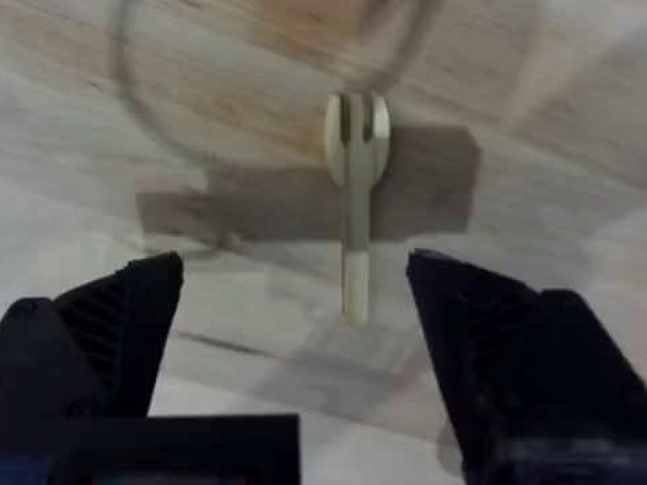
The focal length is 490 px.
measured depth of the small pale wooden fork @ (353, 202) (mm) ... 212
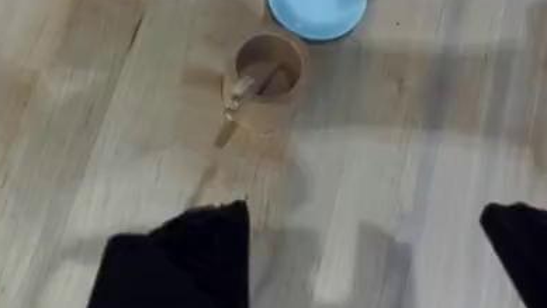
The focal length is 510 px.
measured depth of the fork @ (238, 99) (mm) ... 345
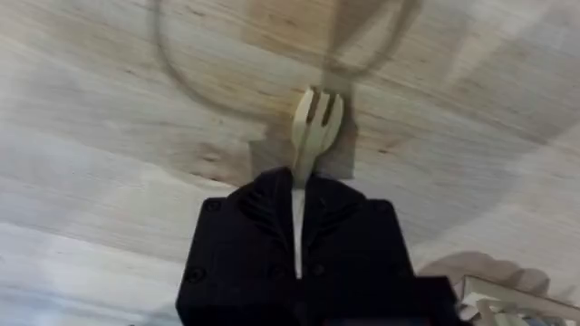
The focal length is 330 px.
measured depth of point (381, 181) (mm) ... 210
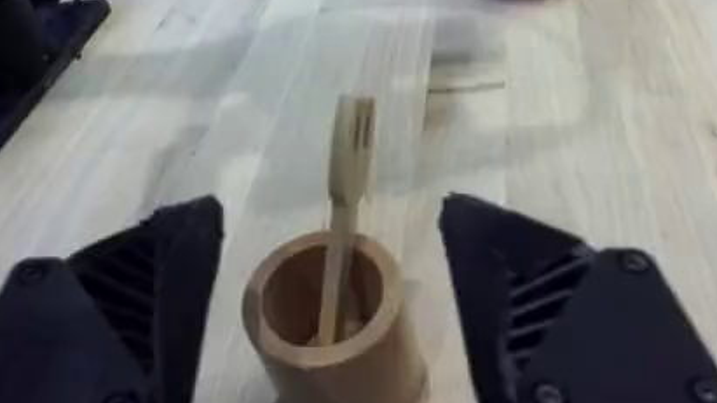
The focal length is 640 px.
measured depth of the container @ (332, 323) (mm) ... 229
